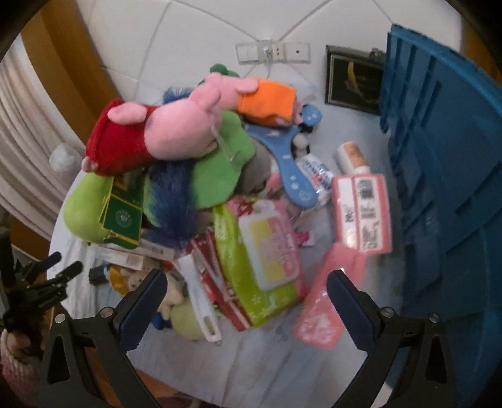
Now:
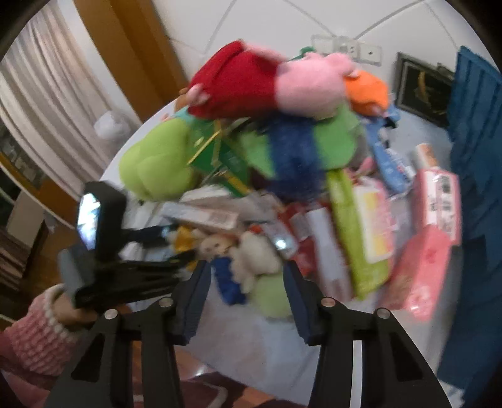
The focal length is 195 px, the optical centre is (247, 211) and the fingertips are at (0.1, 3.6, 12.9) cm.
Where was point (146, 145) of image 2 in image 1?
[76, 199]
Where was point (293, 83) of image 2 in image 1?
[155, 137]
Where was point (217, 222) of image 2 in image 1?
[131, 263]
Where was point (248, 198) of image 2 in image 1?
[143, 245]
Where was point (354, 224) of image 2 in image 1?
[236, 258]
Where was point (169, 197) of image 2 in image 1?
[101, 242]
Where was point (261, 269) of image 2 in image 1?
[170, 301]
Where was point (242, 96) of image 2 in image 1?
[121, 157]
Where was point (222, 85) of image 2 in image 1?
[103, 153]
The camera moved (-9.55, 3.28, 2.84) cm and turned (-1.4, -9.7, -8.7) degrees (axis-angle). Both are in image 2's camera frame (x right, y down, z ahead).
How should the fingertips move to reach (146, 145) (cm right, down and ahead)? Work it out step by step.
Same point in image 1: (76, 199)
Lens distortion: significant, but it mostly cancels in the depth
Corrected for the turn = (76, 199) rotated by (1.4, 9.7, 8.7) degrees = (130, 175)
Parallax in y = 175 - 145 = 30 px
Pixels from centre = 175 - 211 = -36 px
Depth = (focal length * move down - pixels from centre * move ahead) / parallax = (195 * 3.28 - (-36) * 2.84) / 30 = (639.6 - (-102.24)) / 30 = 741.84 / 30 = 24.7 cm
Right of the camera ~ -14.9 cm
Down from the camera ~ -9.7 cm
From the fingertips = (right, down, depth) - fingertips = (-14.9, -9.7, 24.7) - (0.1, 3.6, 12.9) = (-15.0, -13.3, 11.8) cm
Would closing now pinch that exact spot? no
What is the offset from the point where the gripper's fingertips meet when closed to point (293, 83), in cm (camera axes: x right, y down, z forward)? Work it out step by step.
Same point in image 1: (155, 137)
Lens distortion: too large to triangulate
Estimated depth ~ 16.2 cm
Right of the camera ~ 4.6 cm
Down from the camera ~ -13.0 cm
From the fingertips = (right, down, depth) - fingertips = (4.6, -13.0, 16.2) - (0.1, 3.6, 12.9) = (4.5, -16.6, 3.3) cm
Would closing now pinch that exact spot? no
